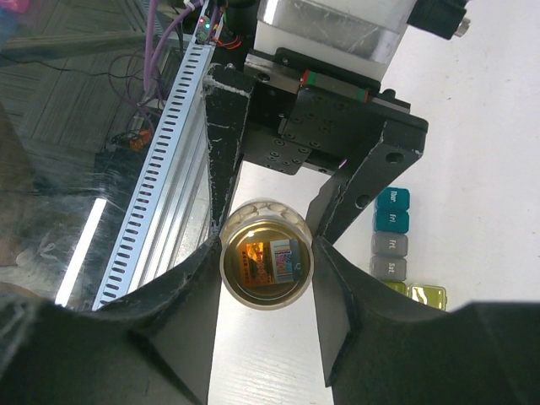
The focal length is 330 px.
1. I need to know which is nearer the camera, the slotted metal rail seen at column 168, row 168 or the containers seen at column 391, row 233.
containers
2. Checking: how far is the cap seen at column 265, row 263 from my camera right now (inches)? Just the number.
5.4
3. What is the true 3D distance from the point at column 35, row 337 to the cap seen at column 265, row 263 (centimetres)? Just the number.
10.6
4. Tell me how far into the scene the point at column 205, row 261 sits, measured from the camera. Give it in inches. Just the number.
4.3
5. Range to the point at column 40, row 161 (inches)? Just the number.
18.8
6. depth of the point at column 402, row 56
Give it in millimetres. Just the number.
485
